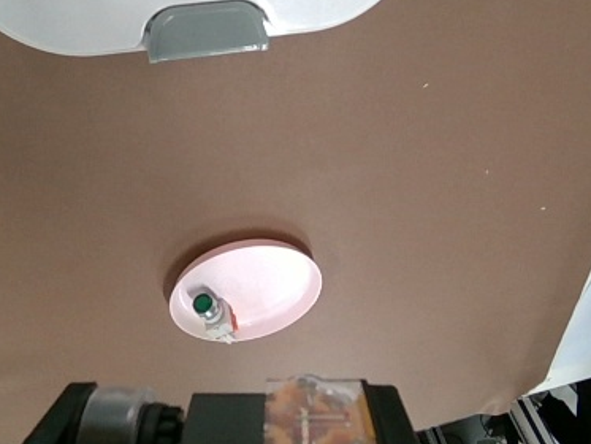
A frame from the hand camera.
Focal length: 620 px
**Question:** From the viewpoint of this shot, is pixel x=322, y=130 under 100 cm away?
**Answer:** Yes

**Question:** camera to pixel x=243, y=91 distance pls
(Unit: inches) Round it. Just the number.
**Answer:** 21

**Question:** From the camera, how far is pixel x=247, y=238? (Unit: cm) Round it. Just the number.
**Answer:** 69

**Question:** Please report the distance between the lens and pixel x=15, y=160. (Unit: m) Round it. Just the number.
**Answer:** 0.53

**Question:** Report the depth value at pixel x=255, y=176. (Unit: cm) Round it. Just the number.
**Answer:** 62

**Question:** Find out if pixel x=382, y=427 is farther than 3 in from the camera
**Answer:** Yes

